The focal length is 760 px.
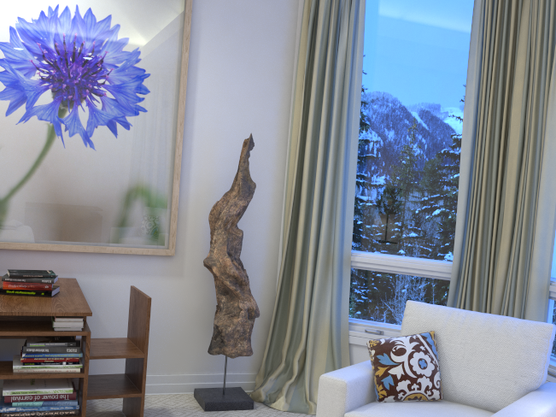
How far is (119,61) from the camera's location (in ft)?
12.5

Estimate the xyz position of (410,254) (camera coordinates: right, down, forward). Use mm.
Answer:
(693, 239, 3916)

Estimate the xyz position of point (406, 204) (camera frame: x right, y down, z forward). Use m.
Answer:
(0.68, -0.02, 3.92)

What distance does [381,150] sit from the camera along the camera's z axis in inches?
157

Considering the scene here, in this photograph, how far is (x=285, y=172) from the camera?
163 inches

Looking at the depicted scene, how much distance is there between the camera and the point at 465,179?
3.66 meters

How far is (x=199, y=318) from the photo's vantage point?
404cm

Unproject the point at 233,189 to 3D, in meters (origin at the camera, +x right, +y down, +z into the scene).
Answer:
(-0.22, -0.10, 3.87)

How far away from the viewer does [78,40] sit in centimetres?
375

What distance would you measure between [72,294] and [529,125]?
220 cm

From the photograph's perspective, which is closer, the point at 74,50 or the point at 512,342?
the point at 512,342

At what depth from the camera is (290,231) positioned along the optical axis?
4110mm

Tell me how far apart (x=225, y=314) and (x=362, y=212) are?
0.90m

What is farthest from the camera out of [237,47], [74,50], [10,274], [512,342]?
[237,47]

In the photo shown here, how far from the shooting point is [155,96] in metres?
3.88

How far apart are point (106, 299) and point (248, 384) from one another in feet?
2.95

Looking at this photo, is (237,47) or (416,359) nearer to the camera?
(416,359)

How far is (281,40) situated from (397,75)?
652mm

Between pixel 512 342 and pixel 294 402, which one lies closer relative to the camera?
pixel 512 342

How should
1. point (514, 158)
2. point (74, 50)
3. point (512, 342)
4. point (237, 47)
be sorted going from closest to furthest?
point (512, 342)
point (514, 158)
point (74, 50)
point (237, 47)

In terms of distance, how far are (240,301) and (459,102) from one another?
150cm

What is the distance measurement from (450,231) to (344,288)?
0.63 metres

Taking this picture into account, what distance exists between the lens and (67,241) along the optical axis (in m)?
3.79
